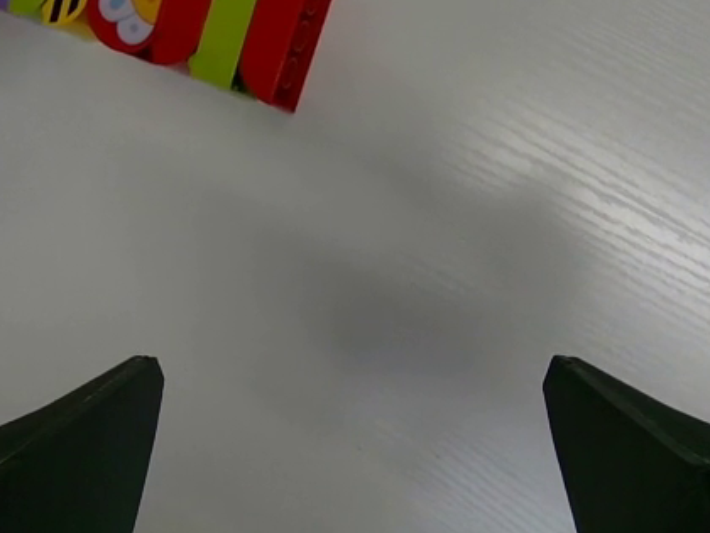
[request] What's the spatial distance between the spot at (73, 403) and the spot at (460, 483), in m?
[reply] 0.219 metres
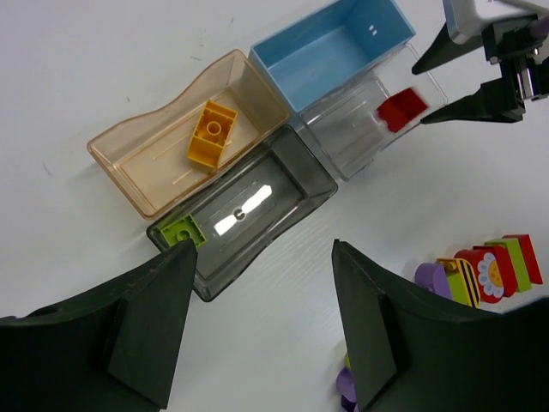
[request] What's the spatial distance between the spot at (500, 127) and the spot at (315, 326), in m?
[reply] 0.371 metres
